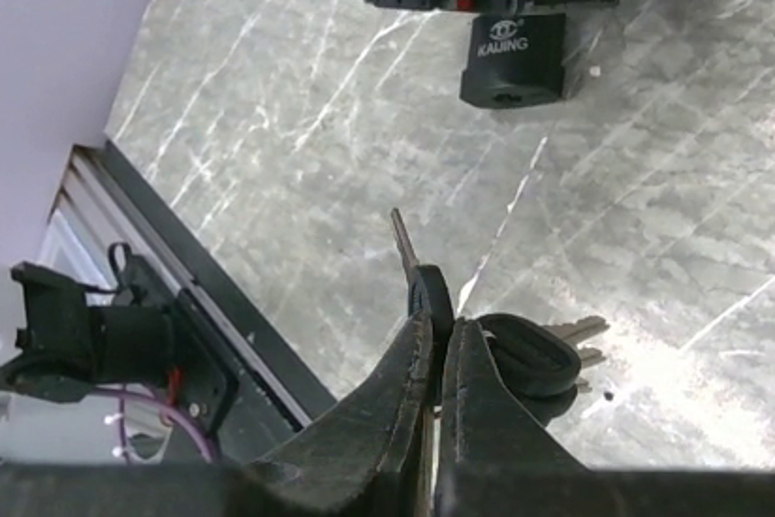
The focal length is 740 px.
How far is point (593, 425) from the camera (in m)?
0.359
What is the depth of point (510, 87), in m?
0.379
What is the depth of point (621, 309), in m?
0.357
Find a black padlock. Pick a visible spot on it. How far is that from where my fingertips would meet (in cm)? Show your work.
Where the fingertips would meet: at (444, 334), depth ≈ 14.9 cm
Black padlock: at (514, 68), depth ≈ 37.8 cm
Forward = object depth - fingertip depth = 37.8 - 14.9 = 22.9 cm
Right of the fingertips ≈ 2.8 cm
Down from the fingertips ≈ -10.7 cm
Distance = √(forward² + right² + down²) = √(22.9² + 2.8² + (-10.7)²) = 25.4 cm
